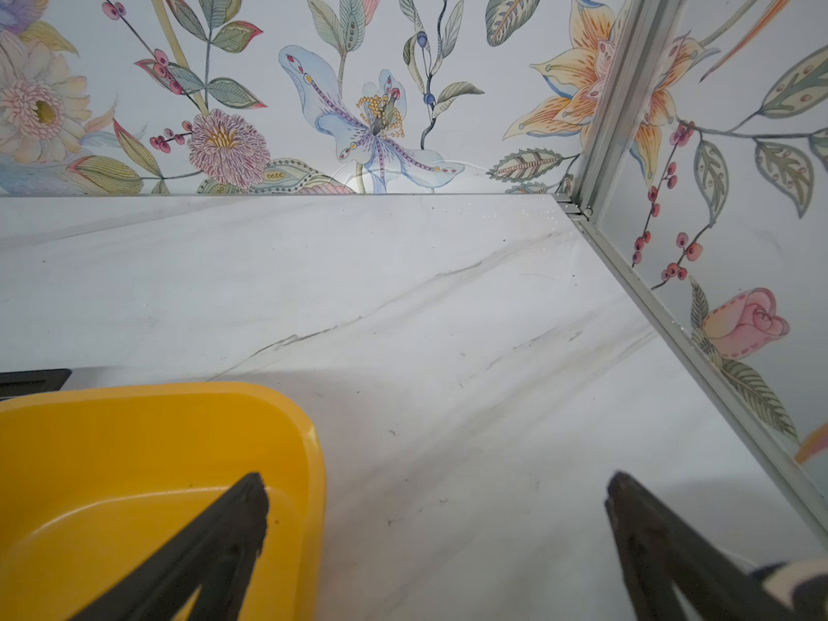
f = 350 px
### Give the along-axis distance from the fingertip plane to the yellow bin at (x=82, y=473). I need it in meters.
0.047 metres

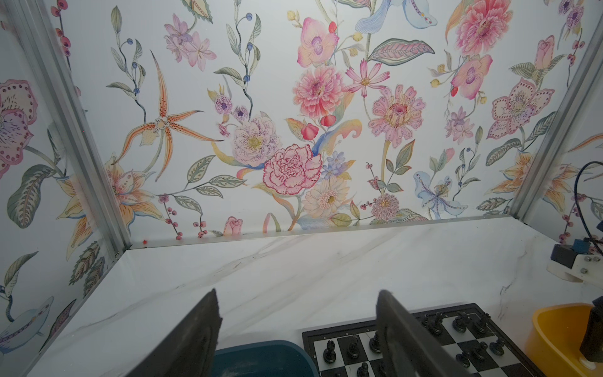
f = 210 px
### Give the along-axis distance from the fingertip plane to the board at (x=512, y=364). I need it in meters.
0.094 metres

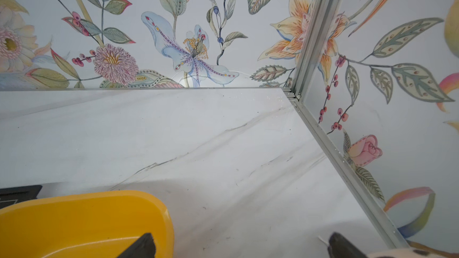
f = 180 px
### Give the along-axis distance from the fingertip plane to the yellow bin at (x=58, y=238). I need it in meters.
0.055 metres

